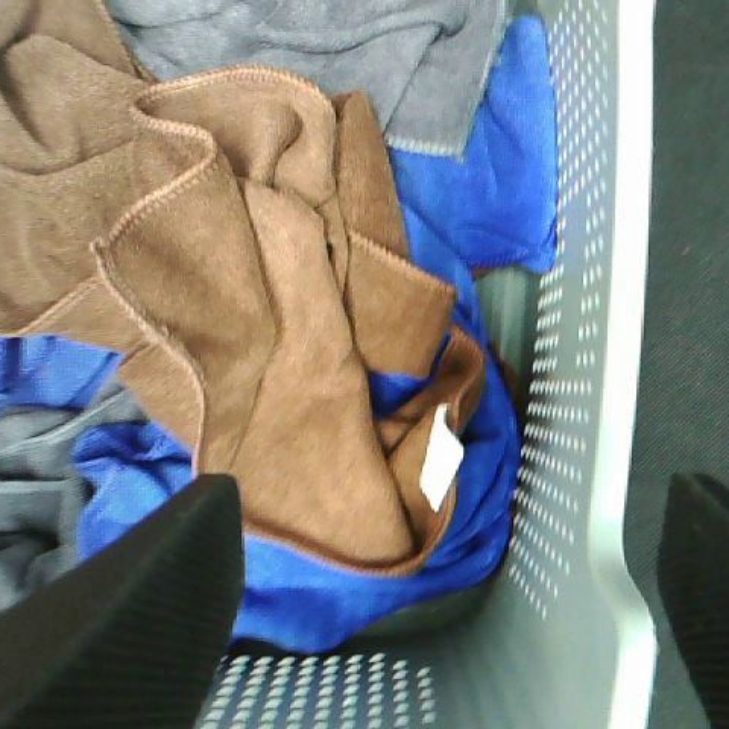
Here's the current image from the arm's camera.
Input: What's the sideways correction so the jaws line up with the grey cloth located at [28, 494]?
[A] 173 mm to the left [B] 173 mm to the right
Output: [A]
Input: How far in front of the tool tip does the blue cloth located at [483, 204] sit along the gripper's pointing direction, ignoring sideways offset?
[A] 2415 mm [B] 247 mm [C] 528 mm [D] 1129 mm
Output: [B]
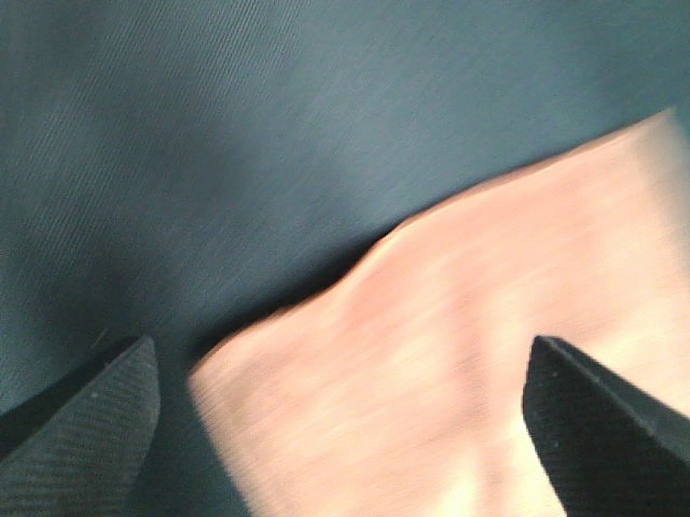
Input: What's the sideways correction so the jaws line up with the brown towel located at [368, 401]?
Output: 14 mm to the right
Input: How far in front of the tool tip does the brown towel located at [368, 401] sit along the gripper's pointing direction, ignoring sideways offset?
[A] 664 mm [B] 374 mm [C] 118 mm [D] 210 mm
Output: [C]
